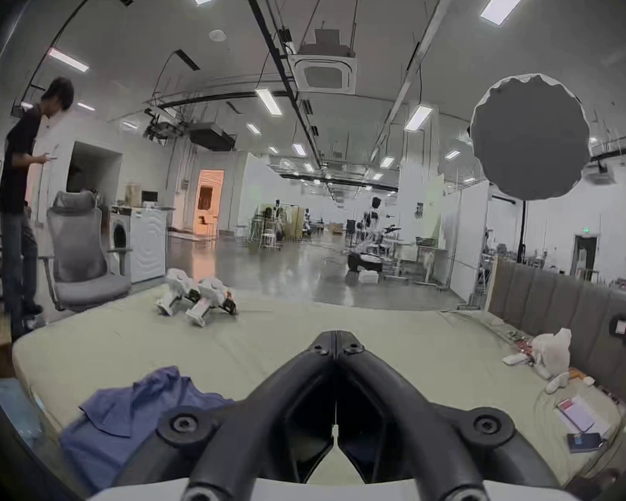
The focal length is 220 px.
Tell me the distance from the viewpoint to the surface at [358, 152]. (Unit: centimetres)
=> 754.8 centimetres.
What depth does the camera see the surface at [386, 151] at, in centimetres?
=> 668.7 centimetres.
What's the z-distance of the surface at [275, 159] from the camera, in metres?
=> 7.717 metres.
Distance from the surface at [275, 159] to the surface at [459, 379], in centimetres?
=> 834.9 centimetres.
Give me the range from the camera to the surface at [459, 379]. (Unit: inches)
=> 20.4 inches.
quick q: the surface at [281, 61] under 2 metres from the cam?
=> Nope.
